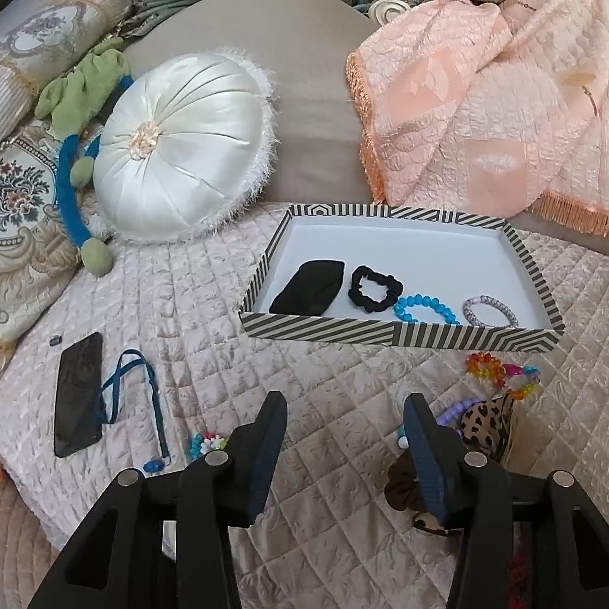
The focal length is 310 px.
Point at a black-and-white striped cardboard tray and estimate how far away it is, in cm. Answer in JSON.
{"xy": [260, 324], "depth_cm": 28.8}
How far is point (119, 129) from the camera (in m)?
0.363
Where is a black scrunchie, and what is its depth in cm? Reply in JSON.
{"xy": [393, 286], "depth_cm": 33.8}
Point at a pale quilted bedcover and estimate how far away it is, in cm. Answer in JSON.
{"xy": [335, 570], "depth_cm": 16.2}
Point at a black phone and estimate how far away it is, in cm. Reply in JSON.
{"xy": [81, 360], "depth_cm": 27.6}
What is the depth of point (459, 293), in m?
0.342
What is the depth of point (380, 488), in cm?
20.1
